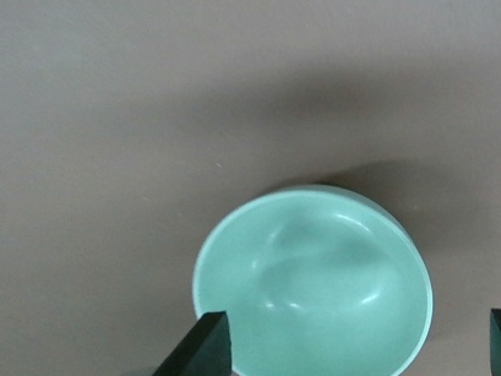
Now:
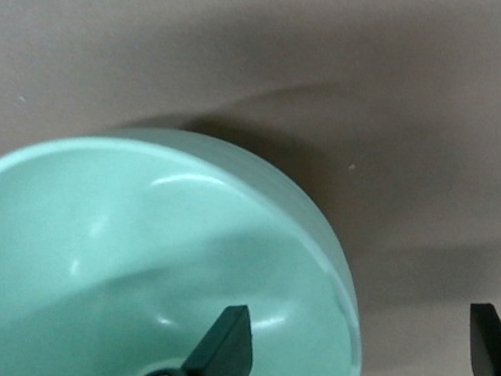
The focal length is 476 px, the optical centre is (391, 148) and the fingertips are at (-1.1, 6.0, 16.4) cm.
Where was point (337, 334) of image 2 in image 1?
[417, 301]
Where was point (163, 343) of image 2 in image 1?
[293, 318]
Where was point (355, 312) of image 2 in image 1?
[431, 287]
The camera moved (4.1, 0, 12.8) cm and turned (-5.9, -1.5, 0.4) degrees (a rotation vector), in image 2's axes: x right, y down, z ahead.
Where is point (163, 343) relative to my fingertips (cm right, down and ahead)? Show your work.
In image 1: (293, 318)
Lens distortion: small
Corrected for the turn = (293, 318) rotated by (5.9, 1.5, -0.4) degrees = (310, 264)
Disparity in x = 310 - 163 = 147 px
Pixels from centre = 310 - 391 = -81 px
Depth = (focal length · move right - pixels from centre · move ahead) / disparity = (476 · 4.1 - (-81) · 12.8) / 147 = (1951.6 - (-1036.8)) / 147 = 2988.4 / 147 = 20.3 cm
Right of the camera = (x - centre x) · depth / focal length = (163 - 391) · 20.3 / 476 = -9.7 cm
Down from the camera = (y - centre y) · depth / focal length = (343 - 148) · 20.3 / 476 = 8.3 cm
From the fingertips = (right, down, depth) - fingertips = (-9.7, 8.3, 20.3) - (-1.1, 6.0, 16.4) = (-8.6, 2.3, 3.9) cm
Between the fingers? no
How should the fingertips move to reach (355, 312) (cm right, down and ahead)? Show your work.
In image 1: (431, 287)
Lens distortion: small
Corrected for the turn = (431, 287) rotated by (5.9, 1.5, -0.4) degrees = (443, 235)
Disparity in x = 443 - 355 = 88 px
Pixels from centre = 443 - 391 = 52 px
Depth = (focal length · move right - pixels from centre · move ahead) / disparity = (476 · 4.1 - 52 · 12.8) / 88 = (1951.6 - 665.6) / 88 = 1286 / 88 = 14.6 cm
Right of the camera = (x - centre x) · depth / focal length = (355 - 391) · 14.6 / 476 = -1.1 cm
Down from the camera = (y - centre y) · depth / focal length = (312 - 148) · 14.6 / 476 = 5.0 cm
From the fingertips = (right, down, depth) - fingertips = (-1.1, 5.0, 14.6) - (-1.1, 6.0, 16.4) = (0.0, -1.0, -1.8) cm
Between the fingers? maybe
